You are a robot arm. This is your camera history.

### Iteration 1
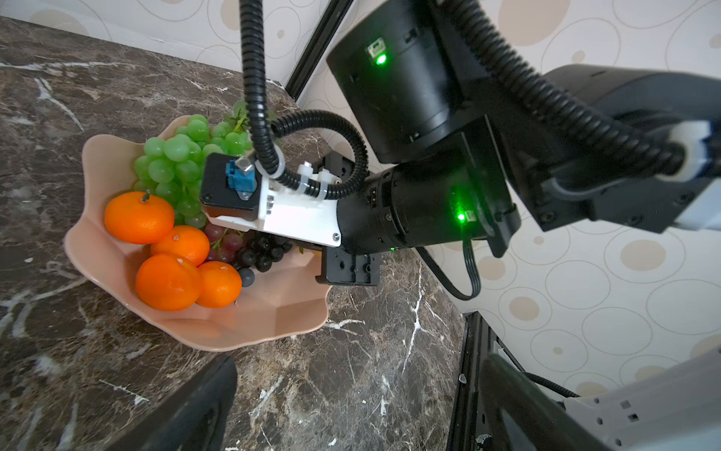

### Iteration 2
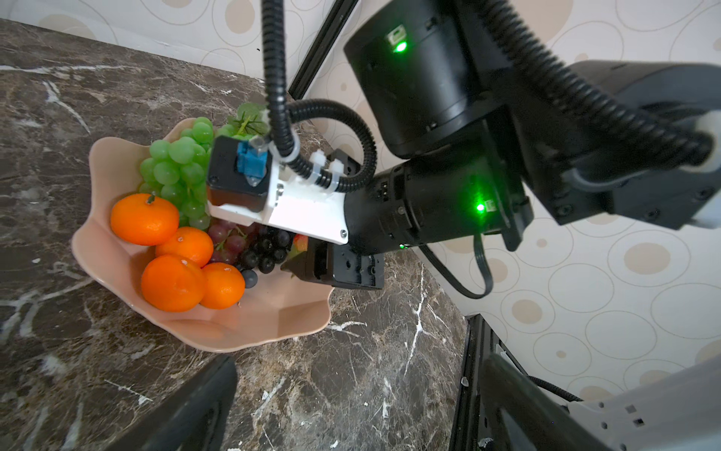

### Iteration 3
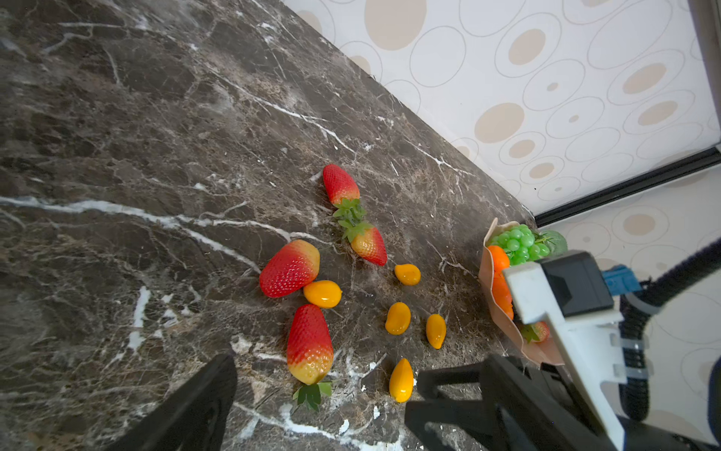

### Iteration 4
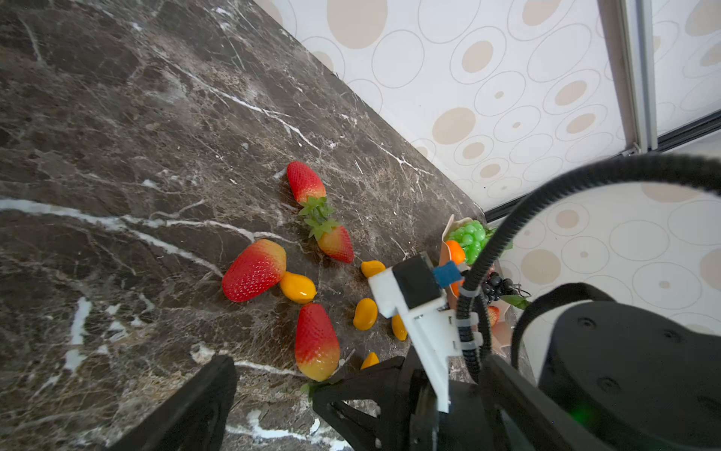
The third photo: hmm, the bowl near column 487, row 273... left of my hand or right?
right

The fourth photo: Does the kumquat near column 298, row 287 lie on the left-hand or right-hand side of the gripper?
left

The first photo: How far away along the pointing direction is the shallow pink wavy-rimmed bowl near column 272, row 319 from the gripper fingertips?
11.9 centimeters

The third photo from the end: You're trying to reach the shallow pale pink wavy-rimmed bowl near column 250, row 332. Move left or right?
left

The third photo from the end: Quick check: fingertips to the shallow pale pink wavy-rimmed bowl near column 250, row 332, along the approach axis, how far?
9.5 centimeters

